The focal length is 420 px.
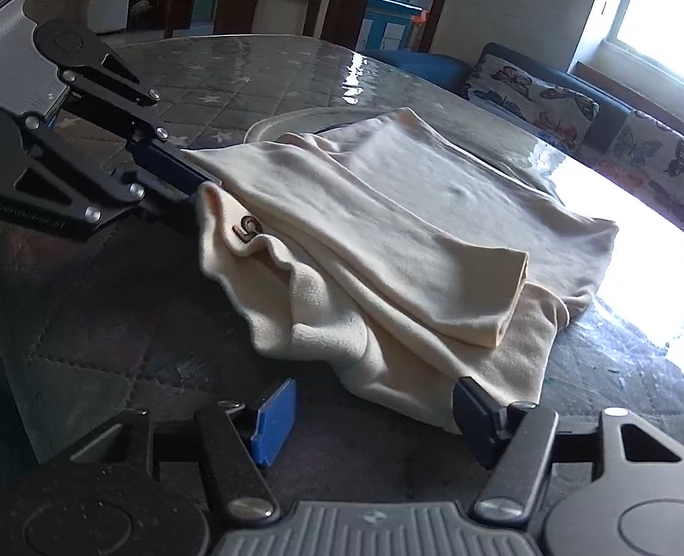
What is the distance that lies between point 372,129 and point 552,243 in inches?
8.41

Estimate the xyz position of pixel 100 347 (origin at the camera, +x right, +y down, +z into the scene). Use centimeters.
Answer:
(-11.0, 3.1, 16.9)

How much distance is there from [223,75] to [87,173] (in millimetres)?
420

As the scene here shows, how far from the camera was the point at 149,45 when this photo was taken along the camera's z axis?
607mm

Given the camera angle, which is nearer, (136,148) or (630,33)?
(136,148)

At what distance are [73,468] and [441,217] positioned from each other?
0.992 feet

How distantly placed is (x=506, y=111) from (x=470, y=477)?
5.926 ft

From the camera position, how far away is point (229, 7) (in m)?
2.54

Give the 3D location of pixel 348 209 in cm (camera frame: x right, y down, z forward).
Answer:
(0.4, -4.4, 27.2)

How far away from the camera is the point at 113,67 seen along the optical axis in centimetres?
19.5

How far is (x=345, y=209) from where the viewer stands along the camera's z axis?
0.27m

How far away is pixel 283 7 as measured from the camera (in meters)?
2.65

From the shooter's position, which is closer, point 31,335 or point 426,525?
point 426,525

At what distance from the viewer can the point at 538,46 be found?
5.694 feet

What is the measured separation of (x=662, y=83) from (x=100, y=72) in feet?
8.85

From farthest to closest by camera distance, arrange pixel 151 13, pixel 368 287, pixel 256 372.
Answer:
pixel 151 13
pixel 368 287
pixel 256 372

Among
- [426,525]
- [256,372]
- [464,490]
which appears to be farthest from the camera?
[256,372]

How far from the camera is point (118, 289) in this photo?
0.649 ft

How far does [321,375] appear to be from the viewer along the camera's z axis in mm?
186

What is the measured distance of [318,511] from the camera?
5.7cm

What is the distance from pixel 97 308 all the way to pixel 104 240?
0.185 feet

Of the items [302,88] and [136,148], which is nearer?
[136,148]

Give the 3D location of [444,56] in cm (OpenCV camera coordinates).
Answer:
(49.1, -110.8, 186.9)
